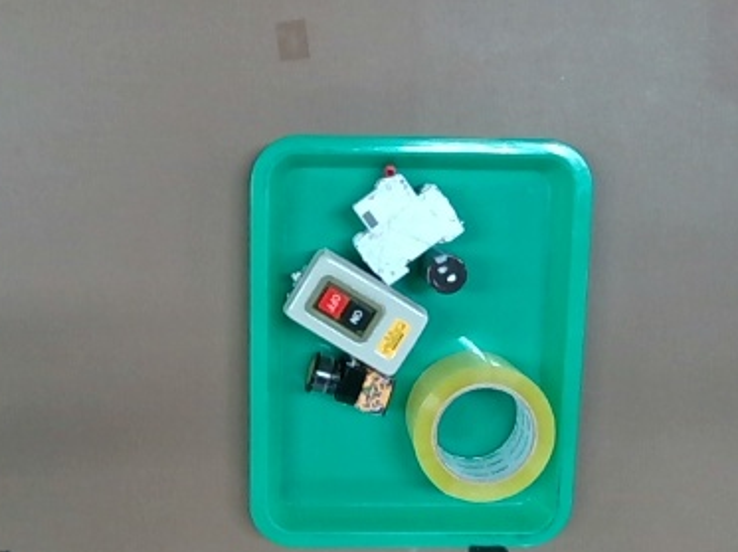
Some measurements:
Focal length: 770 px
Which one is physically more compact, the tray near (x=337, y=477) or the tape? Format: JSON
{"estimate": "tape"}
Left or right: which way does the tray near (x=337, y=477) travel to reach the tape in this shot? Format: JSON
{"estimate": "right"}
